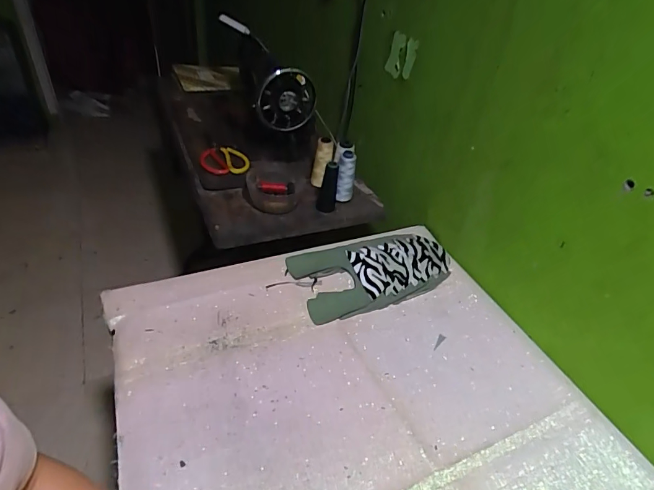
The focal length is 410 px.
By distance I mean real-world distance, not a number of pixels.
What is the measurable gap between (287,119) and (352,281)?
0.44 m

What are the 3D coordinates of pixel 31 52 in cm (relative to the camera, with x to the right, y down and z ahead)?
(-143.1, -93.2, 200.5)

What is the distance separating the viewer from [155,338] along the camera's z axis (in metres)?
0.60

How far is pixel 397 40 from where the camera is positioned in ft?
2.84

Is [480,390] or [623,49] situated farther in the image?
[480,390]

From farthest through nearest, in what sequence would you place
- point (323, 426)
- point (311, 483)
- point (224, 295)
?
point (224, 295)
point (323, 426)
point (311, 483)

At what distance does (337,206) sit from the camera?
905mm

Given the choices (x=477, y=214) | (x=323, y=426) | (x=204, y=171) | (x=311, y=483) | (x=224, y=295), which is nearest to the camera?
(x=311, y=483)

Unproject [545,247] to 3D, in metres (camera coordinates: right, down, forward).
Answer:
(0.338, 0.004, 0.641)

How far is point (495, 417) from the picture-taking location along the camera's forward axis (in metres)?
0.57

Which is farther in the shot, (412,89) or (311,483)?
(412,89)

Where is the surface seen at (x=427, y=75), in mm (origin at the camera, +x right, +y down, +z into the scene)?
(212, -360, 875)

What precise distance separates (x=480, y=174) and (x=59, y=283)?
1.59 meters

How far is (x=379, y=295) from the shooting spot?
0.71m

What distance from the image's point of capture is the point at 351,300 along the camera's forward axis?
699 millimetres

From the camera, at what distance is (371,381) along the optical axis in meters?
0.60

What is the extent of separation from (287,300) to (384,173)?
1.554 feet

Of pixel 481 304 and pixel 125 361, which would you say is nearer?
pixel 125 361

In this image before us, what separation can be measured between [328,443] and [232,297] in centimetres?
27.6

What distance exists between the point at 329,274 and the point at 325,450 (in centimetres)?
30.2

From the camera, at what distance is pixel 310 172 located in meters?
0.96

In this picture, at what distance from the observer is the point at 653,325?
52.6cm

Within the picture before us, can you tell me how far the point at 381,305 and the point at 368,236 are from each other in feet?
0.57
